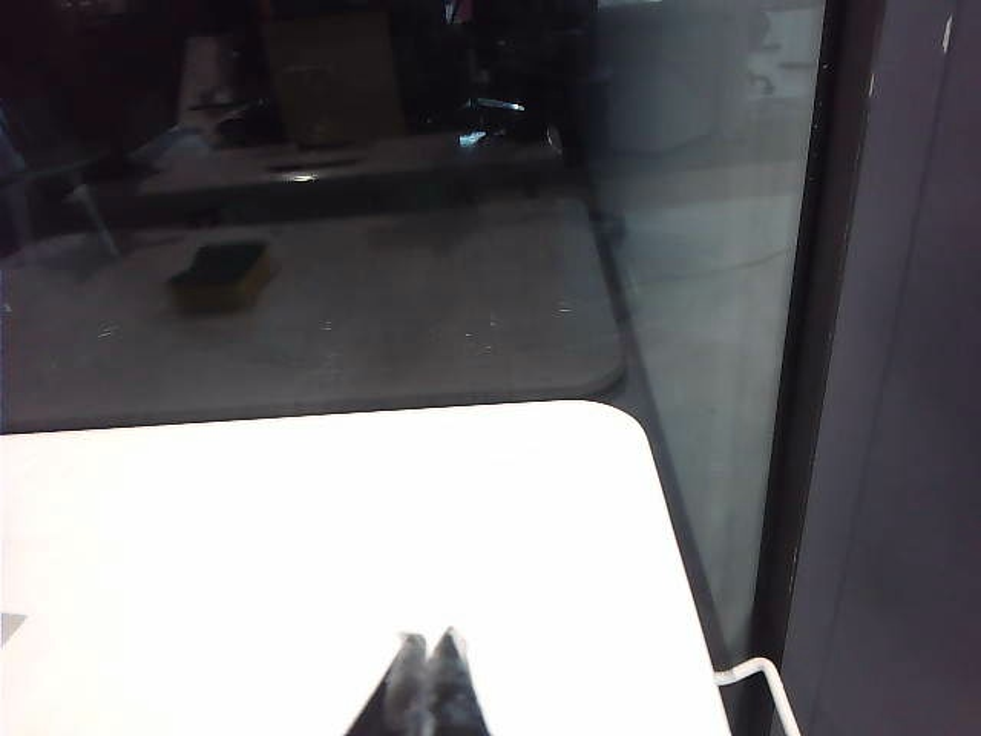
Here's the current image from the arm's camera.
* **viewer distance to the dark frame post at [903, 354] (centimeters):** 41.5
* **side shift to align with the dark frame post at [903, 354] (centimeters):** 24.2 right
